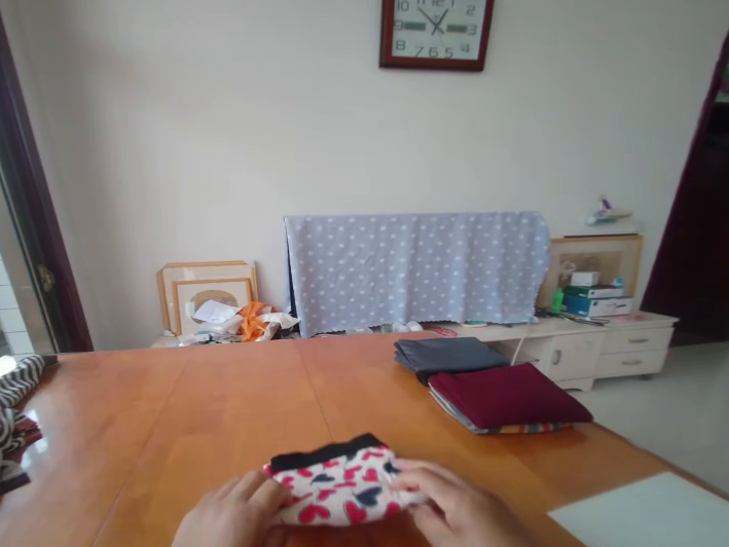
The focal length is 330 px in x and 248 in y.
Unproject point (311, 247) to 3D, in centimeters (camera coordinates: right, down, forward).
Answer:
(-24.7, -15.1, 144.9)

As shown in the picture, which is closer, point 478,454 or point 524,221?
point 478,454

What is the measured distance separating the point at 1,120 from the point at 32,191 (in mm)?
300

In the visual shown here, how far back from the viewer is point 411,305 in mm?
1733

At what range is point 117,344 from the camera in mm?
1542

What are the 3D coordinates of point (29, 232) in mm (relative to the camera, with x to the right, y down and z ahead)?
(-1269, -213, 1040)

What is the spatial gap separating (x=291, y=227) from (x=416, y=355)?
93.2cm

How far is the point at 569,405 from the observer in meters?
0.597

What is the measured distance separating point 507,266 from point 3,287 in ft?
7.738

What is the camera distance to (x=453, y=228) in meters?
1.730

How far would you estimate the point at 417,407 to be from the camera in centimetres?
62.1

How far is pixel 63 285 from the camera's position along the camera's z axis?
1179mm

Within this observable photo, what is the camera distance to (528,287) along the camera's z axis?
1981 mm

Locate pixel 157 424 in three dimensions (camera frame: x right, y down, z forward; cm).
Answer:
(-37.0, 36.1, 50.0)

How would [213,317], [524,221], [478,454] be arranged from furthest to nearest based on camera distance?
1. [524,221]
2. [213,317]
3. [478,454]

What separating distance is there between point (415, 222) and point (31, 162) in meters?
1.582

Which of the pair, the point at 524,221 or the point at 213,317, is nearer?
the point at 213,317

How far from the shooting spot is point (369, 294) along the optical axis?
5.352 feet

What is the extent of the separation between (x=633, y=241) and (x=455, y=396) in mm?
2457

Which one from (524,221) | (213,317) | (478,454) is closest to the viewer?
(478,454)

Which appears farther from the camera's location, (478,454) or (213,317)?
(213,317)

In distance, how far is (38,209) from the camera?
3.514ft

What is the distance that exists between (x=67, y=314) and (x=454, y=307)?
183.6 cm
